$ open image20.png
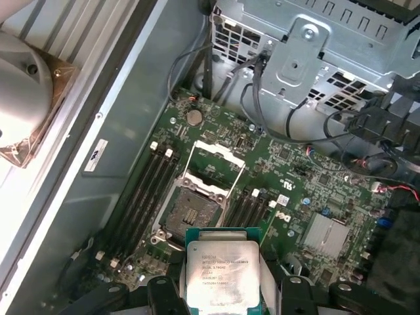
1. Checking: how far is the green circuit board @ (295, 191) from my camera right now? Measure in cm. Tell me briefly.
I'd estimate 32.6 centimetres.
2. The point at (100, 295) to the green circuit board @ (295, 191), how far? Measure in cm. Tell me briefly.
Just about 27.2 centimetres.
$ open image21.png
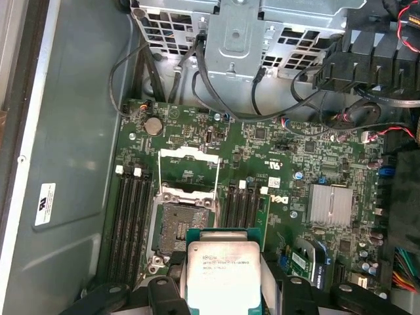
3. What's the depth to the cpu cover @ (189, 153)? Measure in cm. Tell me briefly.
Roughly 29.9 centimetres.
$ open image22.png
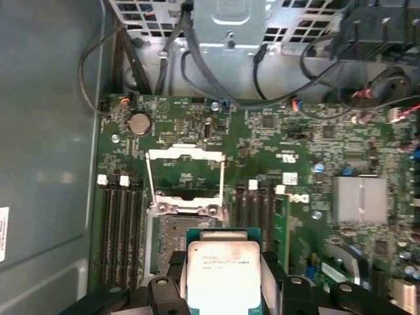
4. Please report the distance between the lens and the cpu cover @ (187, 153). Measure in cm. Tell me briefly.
Roughly 24.9 centimetres.
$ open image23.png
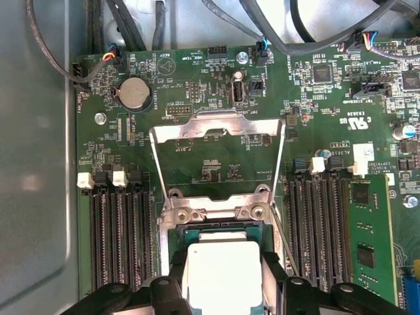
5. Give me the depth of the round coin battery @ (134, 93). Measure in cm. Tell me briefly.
Roughly 16.4 centimetres from the viewpoint.
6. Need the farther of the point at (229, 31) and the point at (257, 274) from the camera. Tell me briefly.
Farther: the point at (229, 31)
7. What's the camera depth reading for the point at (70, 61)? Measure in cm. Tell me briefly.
Depth: 16.6 centimetres.
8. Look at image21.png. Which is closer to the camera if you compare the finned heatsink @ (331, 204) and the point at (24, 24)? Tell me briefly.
The point at (24, 24), by the look of it.
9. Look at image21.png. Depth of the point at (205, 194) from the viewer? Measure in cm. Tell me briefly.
Maybe 28.7 centimetres.
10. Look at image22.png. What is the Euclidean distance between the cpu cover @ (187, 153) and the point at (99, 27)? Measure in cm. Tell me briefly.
The distance is about 14.6 centimetres.
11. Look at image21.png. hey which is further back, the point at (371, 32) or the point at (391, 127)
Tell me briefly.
Probably the point at (391, 127).
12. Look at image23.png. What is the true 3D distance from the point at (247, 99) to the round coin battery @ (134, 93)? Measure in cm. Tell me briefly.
Just about 7.2 centimetres.
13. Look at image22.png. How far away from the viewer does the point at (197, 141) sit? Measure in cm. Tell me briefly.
Looks like 25.1 centimetres.
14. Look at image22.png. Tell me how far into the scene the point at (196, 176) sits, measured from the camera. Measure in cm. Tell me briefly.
Roughly 24.8 centimetres from the viewpoint.
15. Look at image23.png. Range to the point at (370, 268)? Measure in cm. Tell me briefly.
Somewhere near 14.1 centimetres.
